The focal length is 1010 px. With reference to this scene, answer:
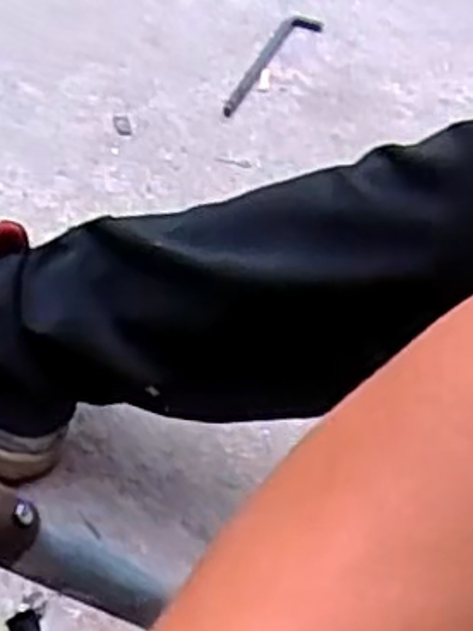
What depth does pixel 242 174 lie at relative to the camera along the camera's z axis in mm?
992

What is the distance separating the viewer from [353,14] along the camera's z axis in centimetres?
119.1

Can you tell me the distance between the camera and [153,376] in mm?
642

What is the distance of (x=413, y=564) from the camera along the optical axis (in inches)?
8.99

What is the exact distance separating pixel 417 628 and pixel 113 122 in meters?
0.859

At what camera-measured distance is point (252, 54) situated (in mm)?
1145

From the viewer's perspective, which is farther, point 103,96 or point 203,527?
point 103,96

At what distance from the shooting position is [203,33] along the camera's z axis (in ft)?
3.797

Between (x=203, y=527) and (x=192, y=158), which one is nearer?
(x=203, y=527)

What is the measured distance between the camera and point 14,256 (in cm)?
71.5

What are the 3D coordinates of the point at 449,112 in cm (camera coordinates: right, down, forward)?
(23.8, -22.6, 109.6)

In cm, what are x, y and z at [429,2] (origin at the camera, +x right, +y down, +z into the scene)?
(25.0, -40.5, 125.8)

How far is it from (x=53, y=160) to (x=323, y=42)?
1.216ft

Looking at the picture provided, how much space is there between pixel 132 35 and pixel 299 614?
1003 millimetres

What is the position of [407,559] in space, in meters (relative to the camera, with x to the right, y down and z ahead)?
(0.038, 0.053, 0.229)

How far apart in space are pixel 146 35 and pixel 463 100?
0.374 m

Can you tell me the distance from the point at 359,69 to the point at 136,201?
342 mm

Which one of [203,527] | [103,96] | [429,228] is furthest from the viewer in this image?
[103,96]

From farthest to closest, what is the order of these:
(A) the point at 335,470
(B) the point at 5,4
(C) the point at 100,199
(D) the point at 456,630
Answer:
(B) the point at 5,4 > (C) the point at 100,199 > (A) the point at 335,470 > (D) the point at 456,630

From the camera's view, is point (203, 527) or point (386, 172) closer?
point (386, 172)

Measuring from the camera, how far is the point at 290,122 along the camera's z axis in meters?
1.051

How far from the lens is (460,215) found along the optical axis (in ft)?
1.574

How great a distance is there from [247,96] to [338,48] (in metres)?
0.158
